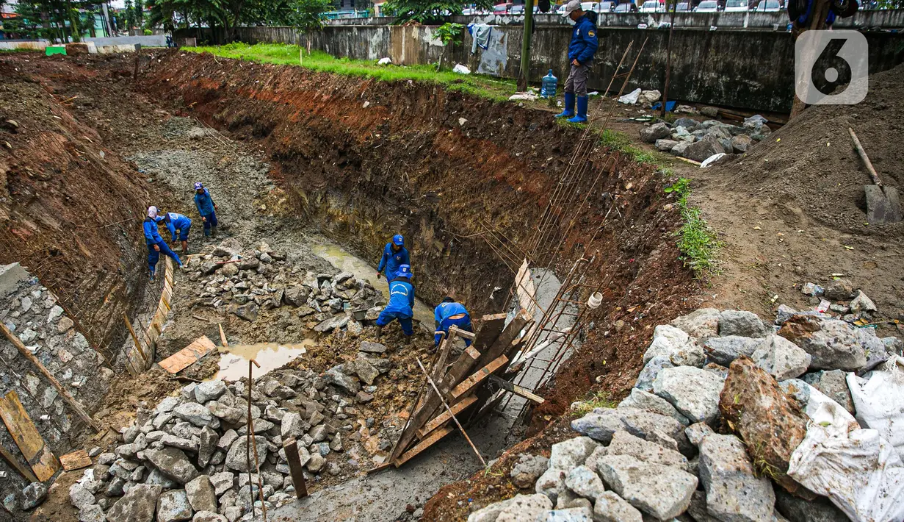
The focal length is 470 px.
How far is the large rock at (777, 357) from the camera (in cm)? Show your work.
Edges: (761, 342), (804, 373)
Actual size ≈ 31.8 cm
Size in the image = √((804 − 761)² + (373 − 342)²) = 53 px
Distance = focal length × actual size / size in the image = 470 × 31.8 / 53 = 282.0 cm
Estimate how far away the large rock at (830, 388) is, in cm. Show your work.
Edges: (802, 376), (855, 412)
Actual size ≈ 36.9 cm
Size in the image = √((855 − 802)² + (412 − 376)²) = 64 px
Distance = focal length × actual size / size in the image = 470 × 36.9 / 64 = 271.0 cm
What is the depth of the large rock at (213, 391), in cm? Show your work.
Edges: (194, 395), (226, 386)
Actual size ≈ 39.5 cm
Size in the image = √((226 − 194)² + (395 − 386)²) = 33 px
Distance = focal length × actual size / size in the image = 470 × 39.5 / 33 = 562.6 cm
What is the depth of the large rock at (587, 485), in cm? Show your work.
Edges: (569, 472), (602, 492)
Actual size ≈ 20.2 cm
Size in the image = √((602 − 569)² + (492 − 472)²) = 39 px
Distance = focal length × actual size / size in the image = 470 × 20.2 / 39 = 243.4 cm
